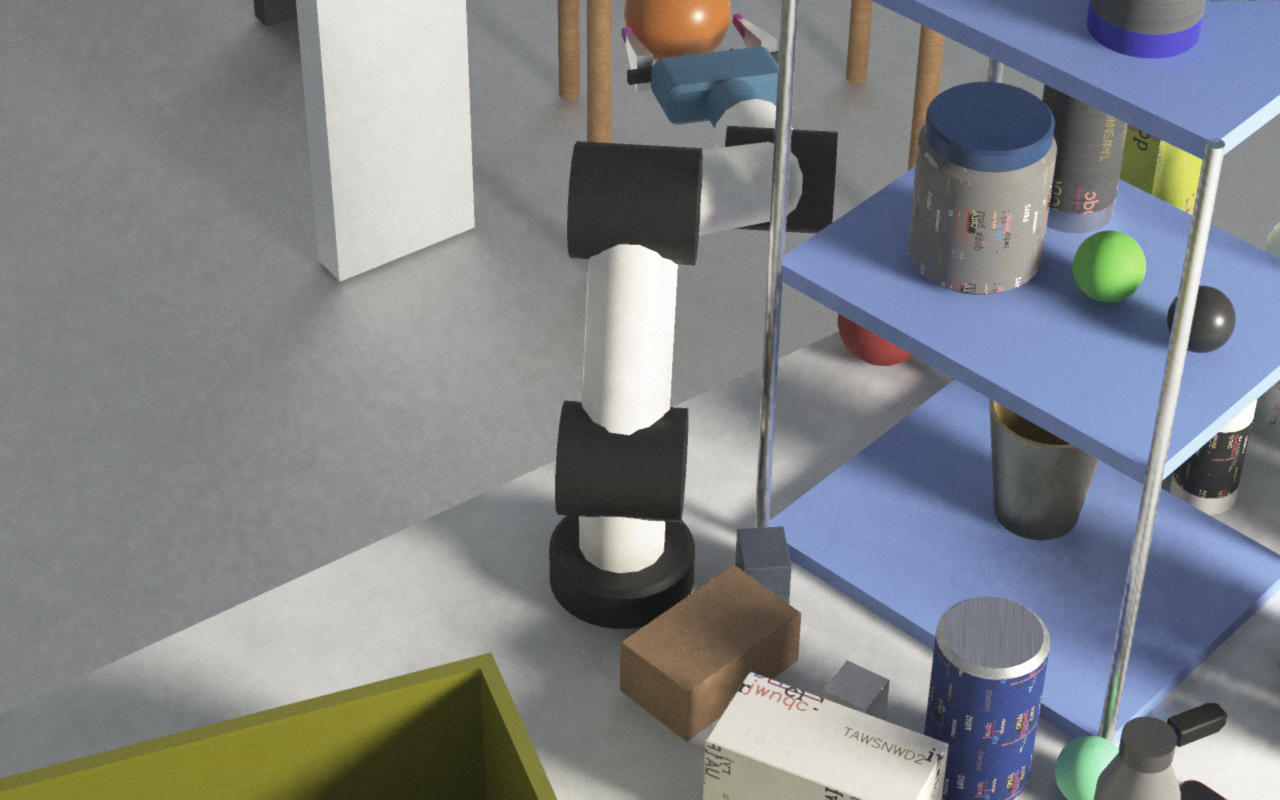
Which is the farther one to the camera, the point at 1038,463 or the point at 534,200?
the point at 534,200

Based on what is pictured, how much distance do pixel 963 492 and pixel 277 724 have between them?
532 millimetres

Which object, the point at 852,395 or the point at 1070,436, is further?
the point at 852,395

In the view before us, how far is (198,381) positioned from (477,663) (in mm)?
1569

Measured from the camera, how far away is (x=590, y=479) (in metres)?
1.640

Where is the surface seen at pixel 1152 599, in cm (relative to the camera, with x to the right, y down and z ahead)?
(33.1, 12.9, 171.6)

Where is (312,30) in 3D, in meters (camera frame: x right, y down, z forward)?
(-0.363, -0.409, 2.945)

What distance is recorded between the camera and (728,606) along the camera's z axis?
1.663 m

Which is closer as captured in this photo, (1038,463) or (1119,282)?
(1119,282)

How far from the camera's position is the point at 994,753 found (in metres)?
1.560

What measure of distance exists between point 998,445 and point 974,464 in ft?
0.314

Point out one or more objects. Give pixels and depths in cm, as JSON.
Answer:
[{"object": "block", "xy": [765, 558], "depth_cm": 170.7}, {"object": "jar", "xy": [982, 188], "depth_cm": 153.6}]

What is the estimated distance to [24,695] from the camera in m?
2.658

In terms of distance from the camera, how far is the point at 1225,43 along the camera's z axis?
55.09 inches

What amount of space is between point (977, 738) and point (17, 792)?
0.546m

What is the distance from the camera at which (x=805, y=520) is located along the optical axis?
5.803 feet

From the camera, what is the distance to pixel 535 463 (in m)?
2.926

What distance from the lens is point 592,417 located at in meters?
1.648
